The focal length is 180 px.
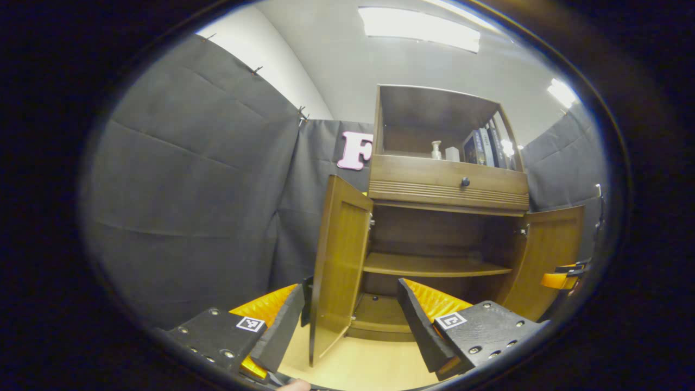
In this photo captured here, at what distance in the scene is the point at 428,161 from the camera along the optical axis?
0.883 feet

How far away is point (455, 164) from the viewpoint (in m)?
0.26
